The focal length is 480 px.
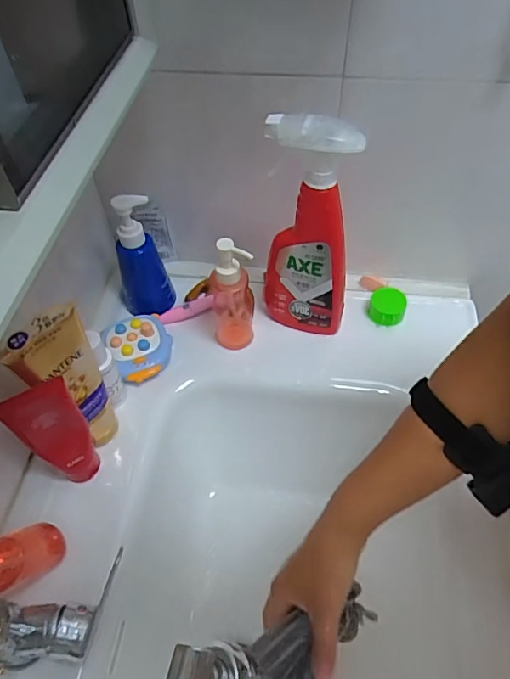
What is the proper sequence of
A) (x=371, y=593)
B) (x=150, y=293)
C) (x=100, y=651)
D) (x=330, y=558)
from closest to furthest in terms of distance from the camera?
(x=330, y=558), (x=100, y=651), (x=371, y=593), (x=150, y=293)

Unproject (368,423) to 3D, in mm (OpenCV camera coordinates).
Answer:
(137, 102, 574)

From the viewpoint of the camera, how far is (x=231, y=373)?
583 millimetres

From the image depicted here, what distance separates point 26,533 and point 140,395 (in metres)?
0.185

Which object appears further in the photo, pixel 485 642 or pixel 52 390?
pixel 485 642

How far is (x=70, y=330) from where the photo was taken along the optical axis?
41.7 centimetres

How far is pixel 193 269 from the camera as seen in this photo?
2.175 feet

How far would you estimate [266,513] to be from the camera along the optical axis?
60.0cm

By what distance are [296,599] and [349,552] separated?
63mm

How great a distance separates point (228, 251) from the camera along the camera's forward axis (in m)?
0.485

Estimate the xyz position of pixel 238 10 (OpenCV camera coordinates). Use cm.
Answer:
(-1.6, -31.5, 45.6)

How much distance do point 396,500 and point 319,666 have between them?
14.0 cm

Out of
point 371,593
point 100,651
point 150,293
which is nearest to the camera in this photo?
point 100,651

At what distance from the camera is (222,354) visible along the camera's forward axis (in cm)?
59.4

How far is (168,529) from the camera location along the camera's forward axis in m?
0.575

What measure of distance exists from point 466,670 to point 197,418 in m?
0.367

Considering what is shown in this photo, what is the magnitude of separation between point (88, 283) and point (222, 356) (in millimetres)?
208

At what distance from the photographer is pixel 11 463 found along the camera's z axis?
486 mm

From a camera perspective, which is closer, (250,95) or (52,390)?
(52,390)

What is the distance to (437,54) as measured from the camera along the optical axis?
48.4cm

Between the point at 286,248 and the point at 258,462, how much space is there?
0.874 ft

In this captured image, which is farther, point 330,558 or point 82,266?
point 82,266

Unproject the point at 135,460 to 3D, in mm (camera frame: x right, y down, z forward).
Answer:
(-143, 145, 570)
